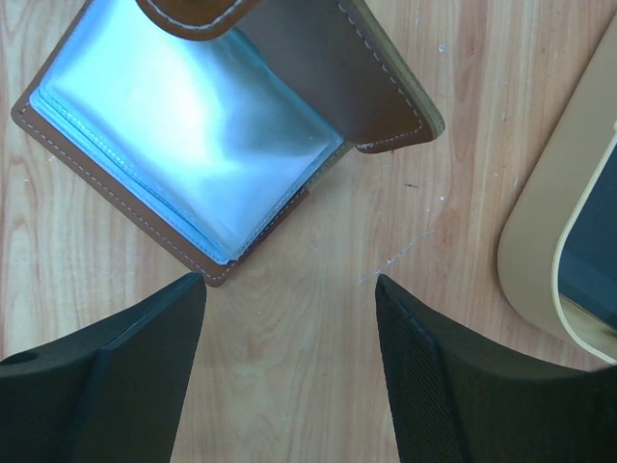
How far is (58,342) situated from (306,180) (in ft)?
0.329

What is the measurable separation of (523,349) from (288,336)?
12.6 centimetres

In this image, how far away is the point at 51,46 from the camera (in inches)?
6.26

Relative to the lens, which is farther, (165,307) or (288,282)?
(288,282)

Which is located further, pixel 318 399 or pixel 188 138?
pixel 318 399

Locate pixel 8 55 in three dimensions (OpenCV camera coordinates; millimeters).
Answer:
(-116, -68, 156)

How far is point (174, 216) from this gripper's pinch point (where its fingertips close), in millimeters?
52

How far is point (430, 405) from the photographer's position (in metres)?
0.083

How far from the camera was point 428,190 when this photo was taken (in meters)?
0.198

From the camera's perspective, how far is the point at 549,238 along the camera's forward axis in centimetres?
16.9

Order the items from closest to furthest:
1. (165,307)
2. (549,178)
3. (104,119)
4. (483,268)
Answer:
(165,307) → (104,119) → (549,178) → (483,268)

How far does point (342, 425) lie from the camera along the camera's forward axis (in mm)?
201

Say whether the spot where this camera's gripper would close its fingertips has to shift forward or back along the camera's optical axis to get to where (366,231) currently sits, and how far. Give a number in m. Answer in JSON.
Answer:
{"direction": "forward", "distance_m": 0.044}

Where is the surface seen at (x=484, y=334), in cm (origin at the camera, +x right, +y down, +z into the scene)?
(9.0, 5.2, 21.2)

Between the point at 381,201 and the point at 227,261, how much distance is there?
0.250 ft

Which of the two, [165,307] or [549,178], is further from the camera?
[549,178]

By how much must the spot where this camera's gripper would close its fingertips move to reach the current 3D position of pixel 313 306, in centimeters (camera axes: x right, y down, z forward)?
(1.1, 1.6, 4.3)

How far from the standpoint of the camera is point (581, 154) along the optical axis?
0.174 m

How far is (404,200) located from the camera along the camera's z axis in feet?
0.642

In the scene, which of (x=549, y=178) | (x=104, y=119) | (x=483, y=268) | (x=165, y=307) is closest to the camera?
(x=165, y=307)

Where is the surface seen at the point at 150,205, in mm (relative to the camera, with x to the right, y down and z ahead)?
(-62, -10, 161)

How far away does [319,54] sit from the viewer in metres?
0.101

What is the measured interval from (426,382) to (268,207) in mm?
91

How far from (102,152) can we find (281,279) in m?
0.089

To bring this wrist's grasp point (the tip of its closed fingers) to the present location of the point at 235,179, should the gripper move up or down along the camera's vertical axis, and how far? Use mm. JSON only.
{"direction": "up", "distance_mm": 38}

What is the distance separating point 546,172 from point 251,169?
0.135m

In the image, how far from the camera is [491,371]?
0.208ft
